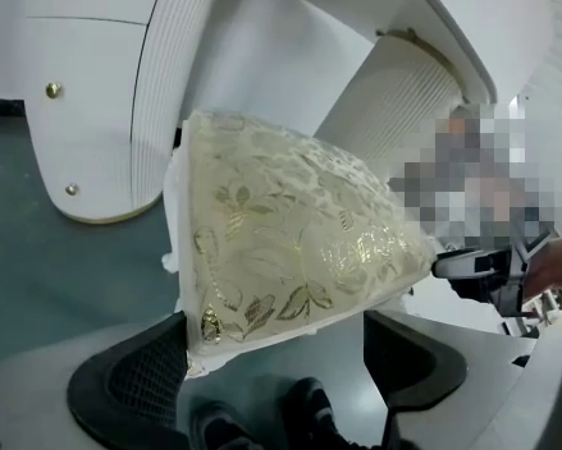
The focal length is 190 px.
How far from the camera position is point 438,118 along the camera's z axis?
0.650 meters

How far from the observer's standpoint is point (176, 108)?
1.407 ft

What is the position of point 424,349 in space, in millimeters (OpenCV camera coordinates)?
(45, 39, 47)

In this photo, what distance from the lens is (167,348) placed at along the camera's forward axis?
5.6 cm

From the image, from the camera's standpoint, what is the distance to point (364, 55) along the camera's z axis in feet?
1.486

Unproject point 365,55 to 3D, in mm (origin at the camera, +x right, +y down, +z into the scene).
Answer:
(264, -520, 453)

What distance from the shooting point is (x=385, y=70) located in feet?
1.552

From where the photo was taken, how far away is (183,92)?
0.415 metres

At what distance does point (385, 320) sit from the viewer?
0.070 metres

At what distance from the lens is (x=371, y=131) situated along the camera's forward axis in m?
0.656

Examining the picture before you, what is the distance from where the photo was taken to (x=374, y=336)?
0.071 m

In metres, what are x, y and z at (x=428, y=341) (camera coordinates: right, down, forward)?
(0.049, 0.039, 0.050)
